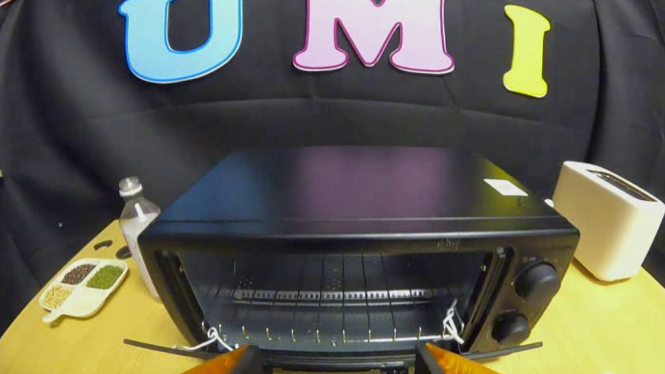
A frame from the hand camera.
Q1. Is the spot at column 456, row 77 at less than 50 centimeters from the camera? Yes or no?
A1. no

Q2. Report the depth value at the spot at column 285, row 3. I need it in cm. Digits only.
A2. 55.1

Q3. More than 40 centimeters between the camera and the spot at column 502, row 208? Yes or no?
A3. no

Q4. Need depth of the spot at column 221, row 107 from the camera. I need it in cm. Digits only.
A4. 61.8

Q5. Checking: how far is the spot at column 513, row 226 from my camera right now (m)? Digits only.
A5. 0.188

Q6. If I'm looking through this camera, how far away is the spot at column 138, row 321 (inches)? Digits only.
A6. 12.3

